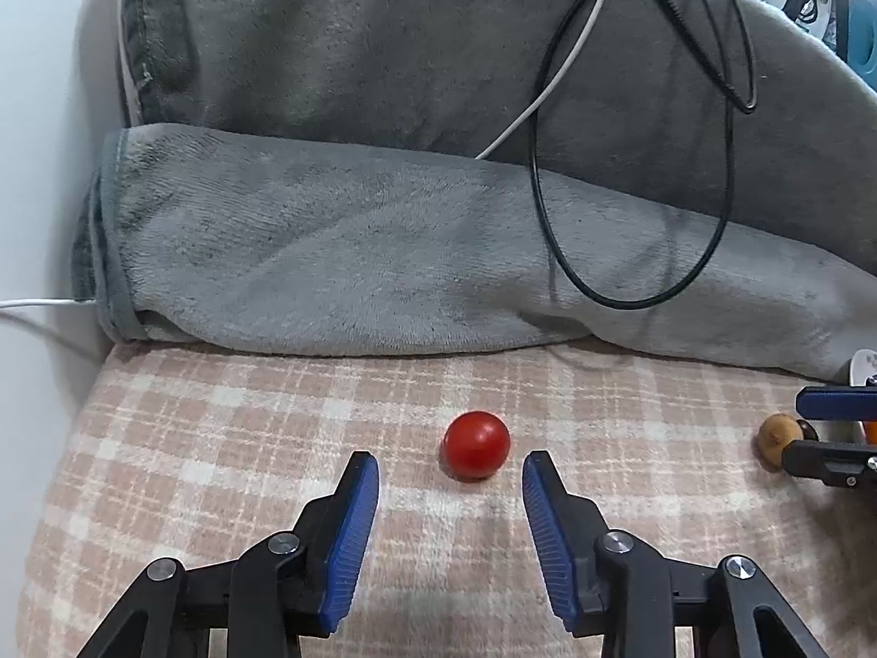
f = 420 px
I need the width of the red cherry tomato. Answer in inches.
Approximately 1.0 in.
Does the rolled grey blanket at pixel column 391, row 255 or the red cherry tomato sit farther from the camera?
The rolled grey blanket.
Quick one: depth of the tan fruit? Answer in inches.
Approximately 6.5 in.
